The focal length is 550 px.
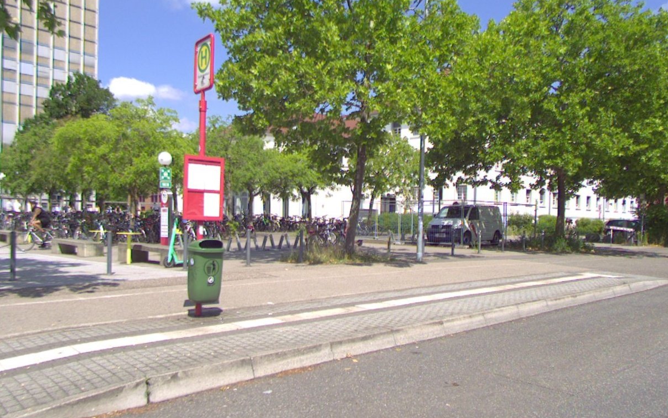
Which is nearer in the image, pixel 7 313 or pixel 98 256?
pixel 7 313

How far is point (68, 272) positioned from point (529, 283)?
361 inches

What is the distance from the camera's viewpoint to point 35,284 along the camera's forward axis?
28.0 ft

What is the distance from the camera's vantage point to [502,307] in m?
8.08

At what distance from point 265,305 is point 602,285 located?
23.6 ft

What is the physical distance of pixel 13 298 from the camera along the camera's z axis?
7.19 metres

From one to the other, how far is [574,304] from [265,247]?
46.3ft

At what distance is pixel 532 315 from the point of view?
331 inches

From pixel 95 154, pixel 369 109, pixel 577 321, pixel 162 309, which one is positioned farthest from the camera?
pixel 95 154

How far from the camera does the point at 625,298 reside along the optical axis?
10.8m

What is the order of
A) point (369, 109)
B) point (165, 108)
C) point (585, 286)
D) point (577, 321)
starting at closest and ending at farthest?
point (577, 321) → point (585, 286) → point (369, 109) → point (165, 108)

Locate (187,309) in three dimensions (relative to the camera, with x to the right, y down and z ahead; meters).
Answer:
(-1.85, 1.22, 6.82)

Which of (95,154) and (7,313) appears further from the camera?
(95,154)

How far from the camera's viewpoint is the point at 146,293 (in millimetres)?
7945

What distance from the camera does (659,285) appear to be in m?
13.1

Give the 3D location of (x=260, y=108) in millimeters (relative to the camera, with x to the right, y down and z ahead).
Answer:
(-1990, -2623, 14913)

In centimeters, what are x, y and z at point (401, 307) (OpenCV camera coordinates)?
(93, 130, 757)

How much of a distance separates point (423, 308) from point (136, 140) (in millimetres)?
18060

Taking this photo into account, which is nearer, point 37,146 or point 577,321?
point 577,321

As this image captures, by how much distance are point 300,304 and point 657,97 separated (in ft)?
60.3

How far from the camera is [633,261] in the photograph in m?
19.5

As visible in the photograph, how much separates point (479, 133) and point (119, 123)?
54.1 ft

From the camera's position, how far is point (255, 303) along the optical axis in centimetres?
747
